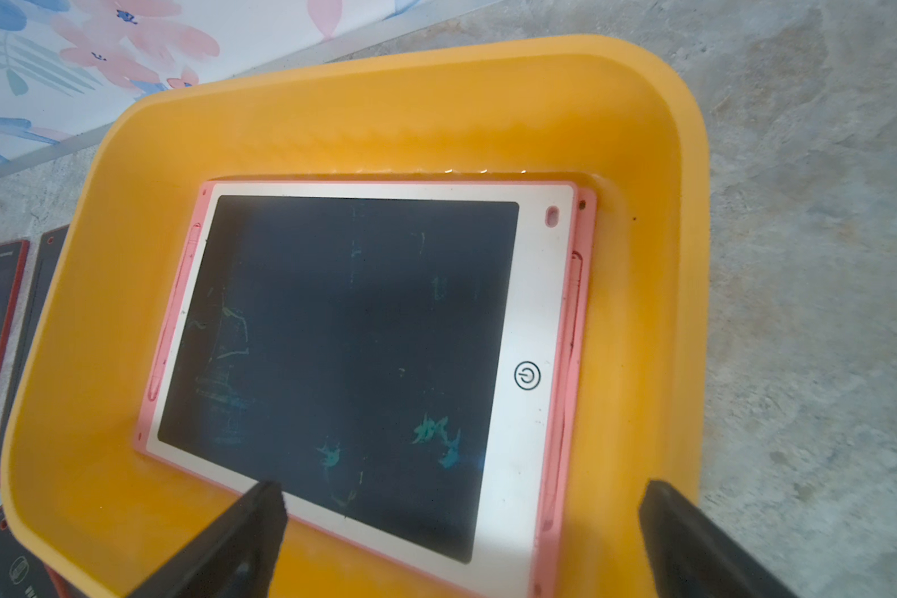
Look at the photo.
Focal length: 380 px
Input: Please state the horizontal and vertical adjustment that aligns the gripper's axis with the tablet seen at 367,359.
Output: 5.9 centimetres left, 4.2 centimetres down.
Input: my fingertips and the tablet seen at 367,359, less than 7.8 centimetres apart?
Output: No.
